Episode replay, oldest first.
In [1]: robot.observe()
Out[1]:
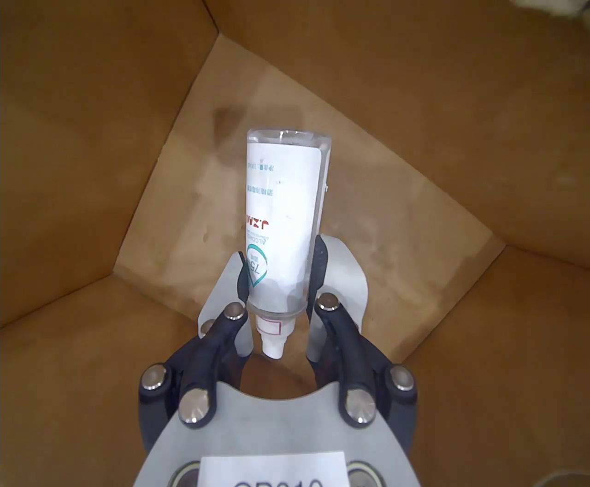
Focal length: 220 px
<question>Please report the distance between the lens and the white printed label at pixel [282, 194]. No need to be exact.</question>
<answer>Around 9 cm.</answer>
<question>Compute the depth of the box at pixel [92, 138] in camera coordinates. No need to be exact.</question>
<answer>Around 11 cm.</answer>
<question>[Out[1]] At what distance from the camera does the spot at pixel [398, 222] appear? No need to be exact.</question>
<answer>Around 19 cm.</answer>
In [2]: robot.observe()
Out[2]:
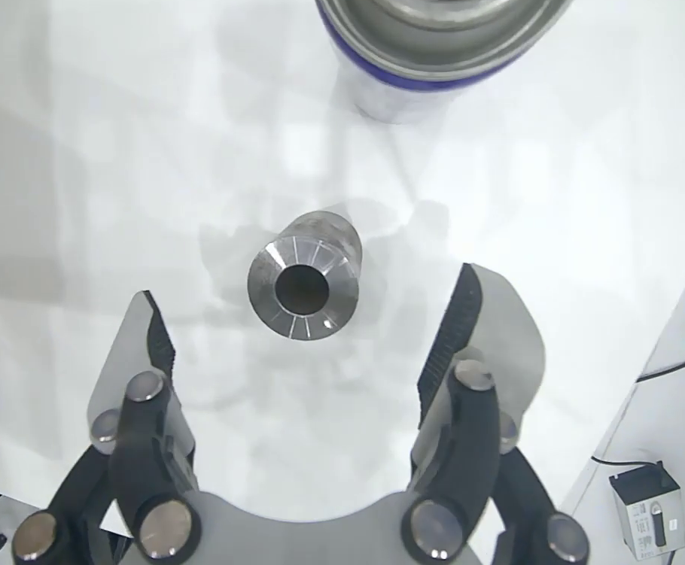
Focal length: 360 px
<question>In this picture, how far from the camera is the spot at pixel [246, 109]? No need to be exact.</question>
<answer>Around 15 cm.</answer>
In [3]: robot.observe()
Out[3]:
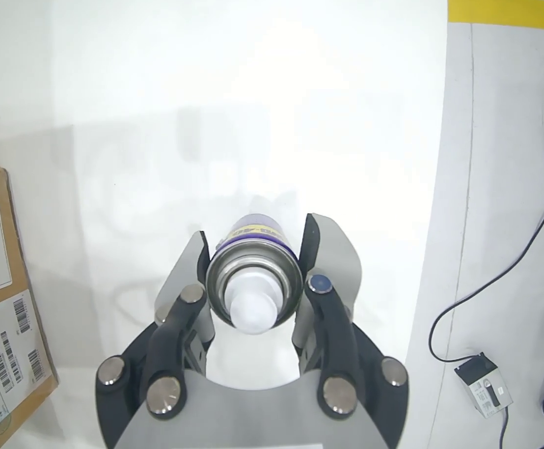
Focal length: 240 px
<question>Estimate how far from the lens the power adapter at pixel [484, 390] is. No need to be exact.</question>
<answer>Around 82 cm.</answer>
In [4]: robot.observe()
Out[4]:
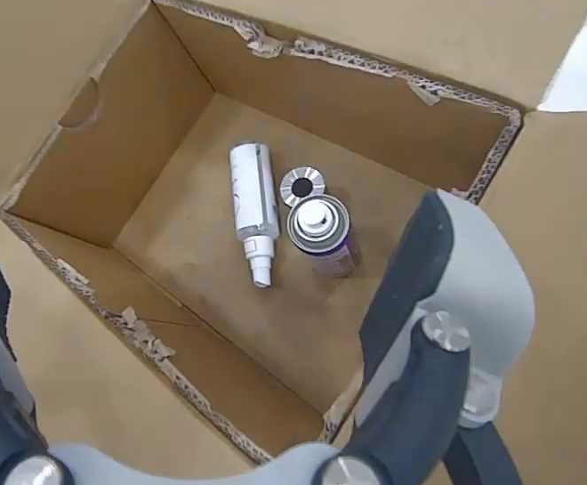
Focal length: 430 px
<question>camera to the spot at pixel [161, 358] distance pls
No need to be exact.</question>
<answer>Around 28 cm.</answer>
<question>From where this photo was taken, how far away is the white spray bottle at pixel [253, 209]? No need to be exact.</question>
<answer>Around 39 cm.</answer>
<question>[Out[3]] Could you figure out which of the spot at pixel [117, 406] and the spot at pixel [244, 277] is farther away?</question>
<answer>The spot at pixel [244, 277].</answer>
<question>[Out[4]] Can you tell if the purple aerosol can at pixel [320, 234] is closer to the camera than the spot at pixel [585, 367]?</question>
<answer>No.</answer>
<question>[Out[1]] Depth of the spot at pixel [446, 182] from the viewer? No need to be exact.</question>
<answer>Around 16 cm.</answer>
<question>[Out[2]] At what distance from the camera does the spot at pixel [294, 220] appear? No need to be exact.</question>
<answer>Around 16 cm.</answer>
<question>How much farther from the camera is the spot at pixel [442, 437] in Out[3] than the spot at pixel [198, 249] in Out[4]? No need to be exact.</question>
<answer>51 cm.</answer>
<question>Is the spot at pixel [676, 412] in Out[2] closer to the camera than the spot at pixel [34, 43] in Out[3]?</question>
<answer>No.</answer>
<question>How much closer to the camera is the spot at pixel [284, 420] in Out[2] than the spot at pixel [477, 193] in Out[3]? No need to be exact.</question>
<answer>55 cm.</answer>
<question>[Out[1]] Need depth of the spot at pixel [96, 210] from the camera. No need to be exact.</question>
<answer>Around 14 cm.</answer>
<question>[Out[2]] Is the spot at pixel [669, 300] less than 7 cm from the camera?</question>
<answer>No.</answer>
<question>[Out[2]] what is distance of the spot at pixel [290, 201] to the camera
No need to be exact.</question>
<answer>Around 16 cm.</answer>
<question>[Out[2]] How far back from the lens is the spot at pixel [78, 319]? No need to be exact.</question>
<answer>Around 20 cm.</answer>
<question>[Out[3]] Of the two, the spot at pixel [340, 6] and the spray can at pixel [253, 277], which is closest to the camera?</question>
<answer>The spray can at pixel [253, 277].</answer>
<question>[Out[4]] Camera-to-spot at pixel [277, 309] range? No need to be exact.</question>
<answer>Around 41 cm.</answer>
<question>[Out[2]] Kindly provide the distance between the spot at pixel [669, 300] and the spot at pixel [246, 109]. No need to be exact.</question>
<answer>Around 20 cm.</answer>
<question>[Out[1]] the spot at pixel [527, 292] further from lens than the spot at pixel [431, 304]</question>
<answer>No.</answer>
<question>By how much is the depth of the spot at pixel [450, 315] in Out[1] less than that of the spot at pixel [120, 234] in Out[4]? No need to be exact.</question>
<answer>26 cm.</answer>
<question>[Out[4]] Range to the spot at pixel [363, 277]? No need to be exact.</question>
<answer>Around 39 cm.</answer>
